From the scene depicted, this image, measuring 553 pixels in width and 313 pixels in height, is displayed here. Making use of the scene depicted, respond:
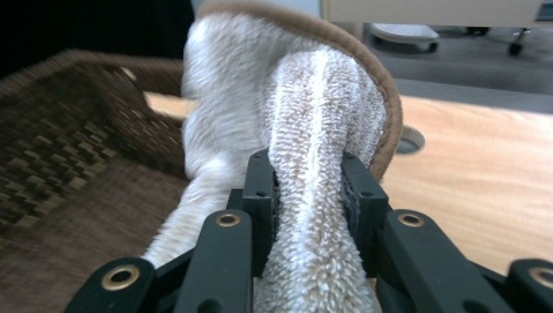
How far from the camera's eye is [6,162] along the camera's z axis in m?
0.253

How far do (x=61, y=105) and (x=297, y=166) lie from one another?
29.1 cm

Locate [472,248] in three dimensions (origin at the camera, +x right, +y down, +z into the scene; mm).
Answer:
(138, 65, 206)

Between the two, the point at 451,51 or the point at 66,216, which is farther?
the point at 451,51

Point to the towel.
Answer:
(314,127)

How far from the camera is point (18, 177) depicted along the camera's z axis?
0.262 meters

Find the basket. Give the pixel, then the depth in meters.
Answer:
(65, 127), 0.285 meters

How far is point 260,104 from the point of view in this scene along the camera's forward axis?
0.113m

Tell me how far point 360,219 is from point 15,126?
31.0cm

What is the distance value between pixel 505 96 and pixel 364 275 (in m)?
1.584

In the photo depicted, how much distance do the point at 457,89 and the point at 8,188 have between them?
5.203 feet

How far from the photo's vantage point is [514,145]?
0.896ft

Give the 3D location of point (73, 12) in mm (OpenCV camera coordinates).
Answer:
(-747, -529, 1065)

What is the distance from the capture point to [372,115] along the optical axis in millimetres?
122

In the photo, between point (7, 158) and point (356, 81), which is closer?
point (356, 81)

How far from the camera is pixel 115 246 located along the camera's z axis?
0.791 feet

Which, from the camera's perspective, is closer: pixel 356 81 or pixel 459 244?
pixel 356 81

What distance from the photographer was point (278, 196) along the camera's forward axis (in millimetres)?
86

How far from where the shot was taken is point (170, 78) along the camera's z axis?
9.46 inches
